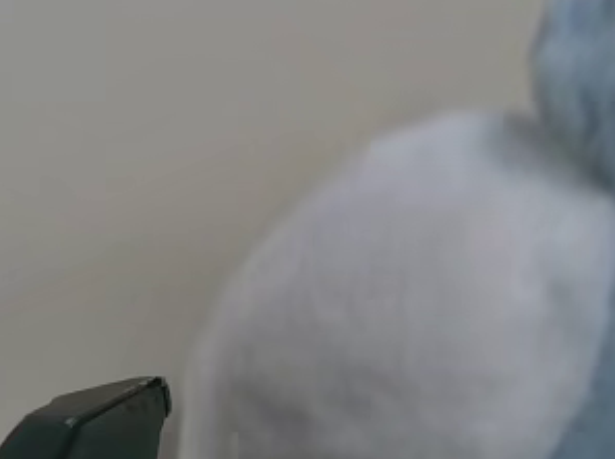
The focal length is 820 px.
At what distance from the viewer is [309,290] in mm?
101

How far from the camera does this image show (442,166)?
3.98 inches

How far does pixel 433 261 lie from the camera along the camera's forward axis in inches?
3.68

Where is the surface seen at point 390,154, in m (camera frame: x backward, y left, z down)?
(-0.107, -0.011, -0.009)

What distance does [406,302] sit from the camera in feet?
0.303

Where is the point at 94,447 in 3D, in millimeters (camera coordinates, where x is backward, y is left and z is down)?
(-79, 21, 21)

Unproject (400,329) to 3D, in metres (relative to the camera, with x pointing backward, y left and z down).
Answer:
(-0.092, -0.011, 0.011)

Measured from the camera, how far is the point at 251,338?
10.5 centimetres

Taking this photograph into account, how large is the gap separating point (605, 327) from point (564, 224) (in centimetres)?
1.3

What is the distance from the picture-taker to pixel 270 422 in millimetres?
100

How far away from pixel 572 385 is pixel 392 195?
3.1 centimetres

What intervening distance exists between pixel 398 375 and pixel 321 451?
14 mm

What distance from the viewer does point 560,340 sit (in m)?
0.090

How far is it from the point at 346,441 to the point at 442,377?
0.014m

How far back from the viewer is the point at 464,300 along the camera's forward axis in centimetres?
9.1

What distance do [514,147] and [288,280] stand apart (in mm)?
33

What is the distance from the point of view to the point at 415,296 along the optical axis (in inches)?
3.64
